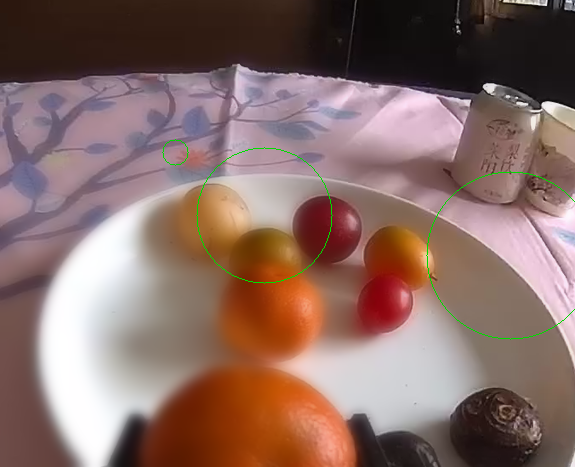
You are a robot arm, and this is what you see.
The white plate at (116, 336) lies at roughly 237 millimeters from the camera.
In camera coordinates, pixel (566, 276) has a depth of 354 millimeters.
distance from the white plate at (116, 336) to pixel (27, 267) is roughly 84 millimeters
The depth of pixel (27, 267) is 275 millimeters.
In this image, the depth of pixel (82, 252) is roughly 246 millimeters.
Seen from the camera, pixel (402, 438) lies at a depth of 188 millimeters.
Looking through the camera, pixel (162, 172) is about 386 millimeters away.
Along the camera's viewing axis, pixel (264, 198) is 328 millimeters out.
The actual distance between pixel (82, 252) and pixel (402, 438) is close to 173 millimeters.
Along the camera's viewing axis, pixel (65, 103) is 454 millimeters out.
